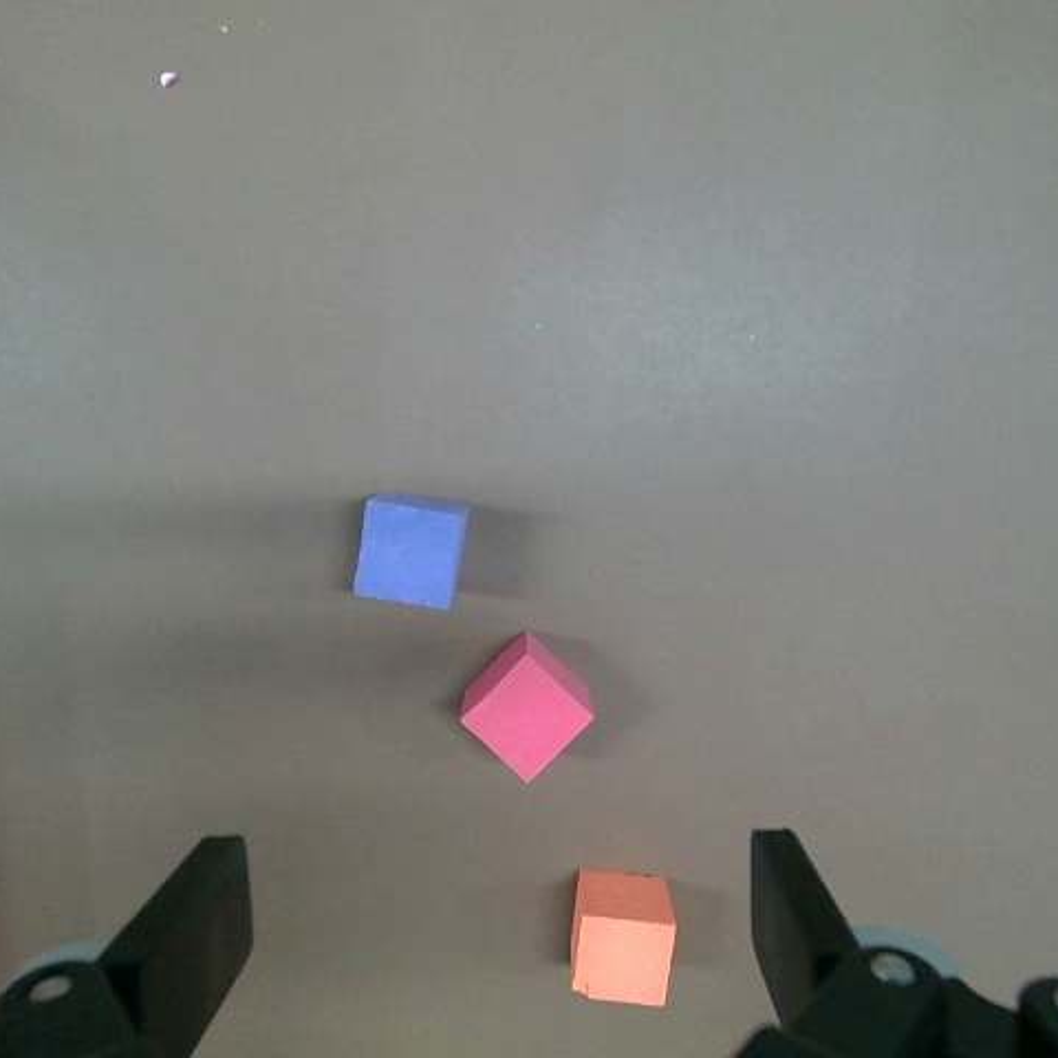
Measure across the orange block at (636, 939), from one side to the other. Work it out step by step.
Physical size ≈ 6.4 cm
Opposite edges: (574, 932), (672, 943)
Size in the image = √((672 - 574)² + (943 - 932)²) = 99 px
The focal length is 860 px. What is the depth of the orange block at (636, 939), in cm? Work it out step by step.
Distance from the camera = focal length · physical size / size in the image = 860 · 6.4 / 99 = 55.6 cm
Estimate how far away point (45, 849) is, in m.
0.592
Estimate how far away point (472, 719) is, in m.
0.520
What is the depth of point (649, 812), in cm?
59.6
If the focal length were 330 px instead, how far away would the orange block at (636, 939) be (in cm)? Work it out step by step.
Distance from the camera = focal length · physical size / size in the image = 330 · 6.4 / 99 = 21.3 cm
